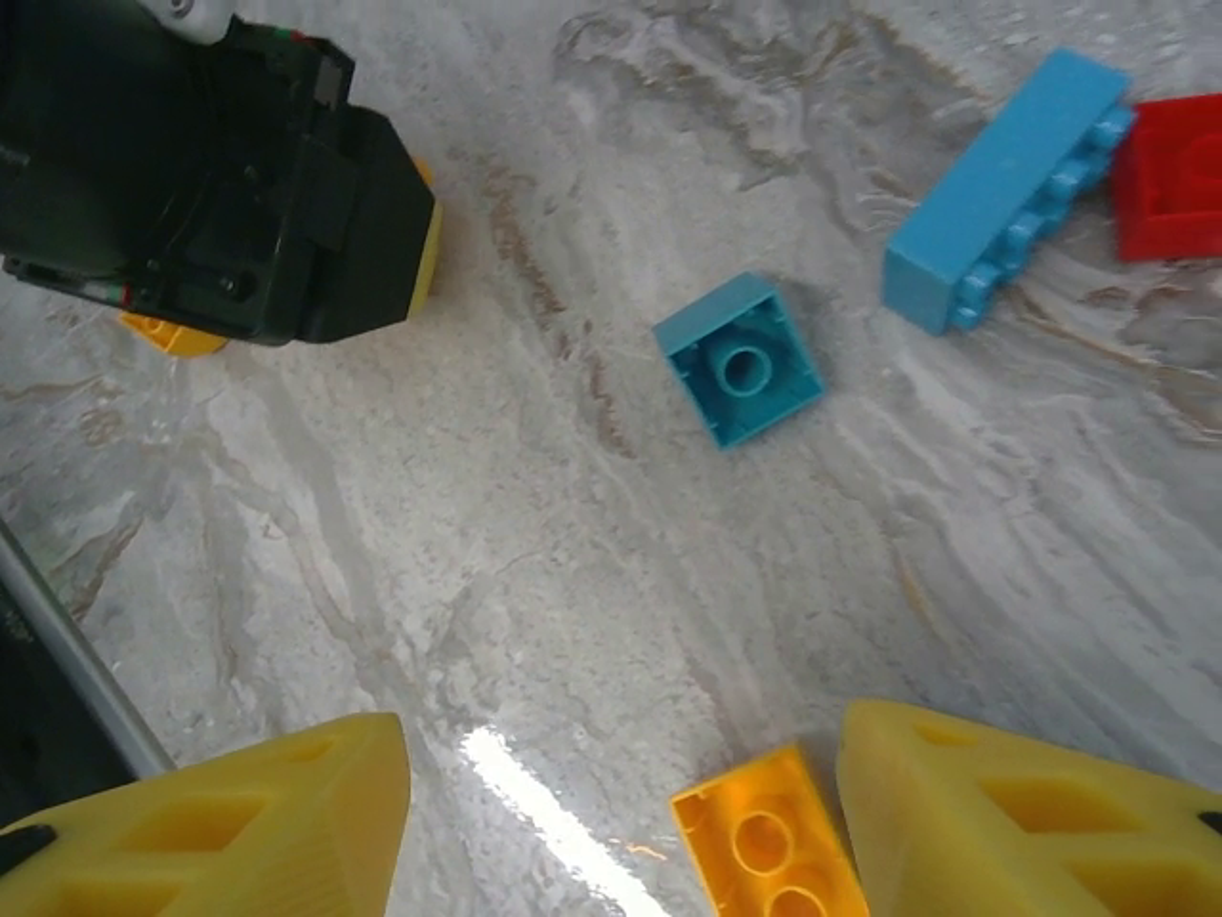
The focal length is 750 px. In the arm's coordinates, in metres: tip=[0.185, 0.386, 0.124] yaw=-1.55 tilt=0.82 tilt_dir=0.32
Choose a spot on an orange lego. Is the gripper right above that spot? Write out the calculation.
Orange lego: pixel (774, 841)
Spot straight below the gripper: (749, 724)
Error right in the image ≈ 0.005 m
Error up in the image ≈ -0.025 m
Image right, in the arm's axes = (cos(yaw), sin(yaw)) = (cos(-1.55), sin(-1.55)) = (0.021, -1.000)
Image up, in the arm's axes = (-sin(yaw), cos(yaw)) = (1.000, 0.021)
Move = error right × image right + error up × image up = 0.005 × (0.021, -1.000) + (-0.025) × (1.000, 0.021) = (-0.025, -0.006) m
Goal = tip + move = (0.185, 0.386) + (-0.025, -0.006) = (0.160, 0.380) m
Distance to move = √((-0.025)² + (-0.006)²) = 0.026 m
Lined up (within 0.02 m)? 0.026 ≥ 0.02, so no
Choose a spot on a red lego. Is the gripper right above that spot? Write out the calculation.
Red lego: pixel (1169, 176)
Spot straight below the gripper: (749, 724)
Error right in the image ≈ 0.110 m
Error up in the image ≈ 0.118 m
Image right, in the arm's axes = (cos(yaw), sin(yaw)) = (cos(-1.55), sin(-1.55)) = (0.021, -1.000)
Image up, in the arm's axes = (-sin(yaw), cos(yaw)) = (1.000, 0.021)
Move = error right × image right + error up × image up = 0.110 × (0.021, -1.000) + 0.118 × (1.000, 0.021) = (0.120, -0.108) m
Goal = tip + move = (0.185, 0.386) + (0.120, -0.108) = (0.305, 0.278) m
Distance to move = √(0.120² + (-0.108)²) = 0.161 m
Lined up (within 0.02 m)? 0.161 ≥ 0.02, so no
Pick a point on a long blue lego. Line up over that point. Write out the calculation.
Long blue lego: pixel (1003, 182)
Spot straight below the gripper: (749, 724)
Error right in the image ≈ 0.073 m
Error up in the image ≈ 0.117 m
Image right, in the arm's axes = (cos(yaw), sin(yaw)) = (cos(-1.55), sin(-1.55)) = (0.021, -1.000)
Image up, in the arm's axes = (-sin(yaw), cos(yaw)) = (1.000, 0.021)
Move = error right × image right + error up × image up = 0.073 × (0.021, -1.000) + 0.117 × (1.000, 0.021) = (0.119, -0.071) m
Goal = tip + move = (0.185, 0.386) + (0.119, -0.071) = (0.304, 0.315) m
Distance to move = √(0.119² + (-0.071)²) = 0.139 m
Lined up before the move (within 0.02 m)? 0.139 ≥ 0.02, so no
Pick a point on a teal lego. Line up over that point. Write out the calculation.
Teal lego: pixel (745, 358)
Spot straight below the gripper: (749, 724)
Error right in the image ≈ 0.009 m
Error up in the image ≈ 0.091 m
Image right, in the arm's axes = (cos(yaw), sin(yaw)) = (cos(-1.55), sin(-1.55)) = (0.021, -1.000)
Image up, in the arm's axes = (-sin(yaw), cos(yaw)) = (1.000, 0.021)
Move = error right × image right + error up × image up = 0.009 × (0.021, -1.000) + 0.091 × (1.000, 0.021) = (0.091, -0.007) m
Goal = tip + move = (0.185, 0.386) + (0.091, -0.007) = (0.276, 0.379) m
Distance to move = √(0.091² + (-0.007)²) = 0.091 m
Lined up before the move (within 0.02 m)? 0.091 ≥ 0.02, so no
